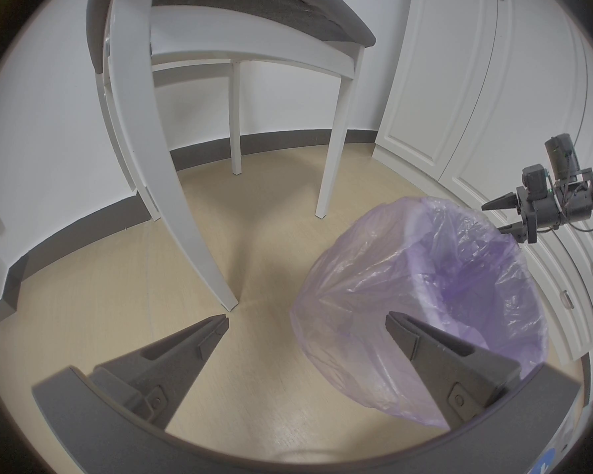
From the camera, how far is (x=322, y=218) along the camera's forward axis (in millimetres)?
488

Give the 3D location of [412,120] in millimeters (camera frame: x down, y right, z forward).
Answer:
(-527, 522, 582)

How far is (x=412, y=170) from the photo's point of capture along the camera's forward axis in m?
0.695

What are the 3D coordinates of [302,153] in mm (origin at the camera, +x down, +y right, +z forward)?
(-408, 27, 789)

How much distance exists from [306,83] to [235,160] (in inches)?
19.63

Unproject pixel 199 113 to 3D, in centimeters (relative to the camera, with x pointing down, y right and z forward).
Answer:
(-46.7, -37.6, 51.0)

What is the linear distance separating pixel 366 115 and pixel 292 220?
94.7 centimetres

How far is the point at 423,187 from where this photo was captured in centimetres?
67.5

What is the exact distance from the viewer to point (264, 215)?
1.563 feet

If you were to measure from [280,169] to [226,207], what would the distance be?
0.954 ft

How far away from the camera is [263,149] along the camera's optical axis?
2.487 feet

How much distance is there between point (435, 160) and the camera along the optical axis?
57.2cm

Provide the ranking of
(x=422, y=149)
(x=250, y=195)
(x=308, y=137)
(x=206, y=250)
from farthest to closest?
(x=308, y=137) > (x=422, y=149) > (x=250, y=195) > (x=206, y=250)

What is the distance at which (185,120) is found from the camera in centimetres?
50.0

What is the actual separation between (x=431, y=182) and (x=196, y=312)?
962 mm

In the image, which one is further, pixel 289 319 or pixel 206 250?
pixel 289 319

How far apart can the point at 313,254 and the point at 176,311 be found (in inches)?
12.63

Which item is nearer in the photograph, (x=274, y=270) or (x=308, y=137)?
(x=274, y=270)

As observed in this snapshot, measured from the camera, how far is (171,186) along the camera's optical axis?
0.372 ft

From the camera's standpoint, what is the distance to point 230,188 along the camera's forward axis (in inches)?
21.68

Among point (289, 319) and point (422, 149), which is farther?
point (422, 149)

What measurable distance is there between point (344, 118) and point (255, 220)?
12.90 inches

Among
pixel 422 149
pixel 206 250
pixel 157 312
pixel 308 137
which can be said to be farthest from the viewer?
pixel 308 137
